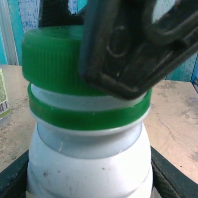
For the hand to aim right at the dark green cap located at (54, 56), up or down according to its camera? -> Up
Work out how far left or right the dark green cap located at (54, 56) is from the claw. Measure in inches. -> 0.4 inches to the left
